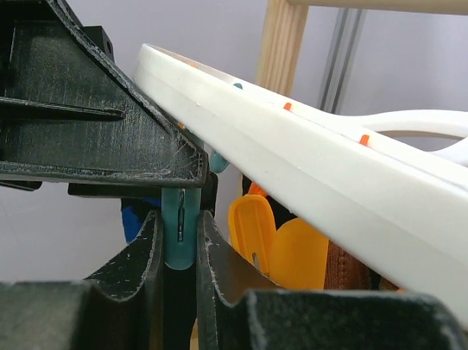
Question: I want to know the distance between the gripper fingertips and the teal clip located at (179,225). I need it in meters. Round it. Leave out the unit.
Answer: 0.02

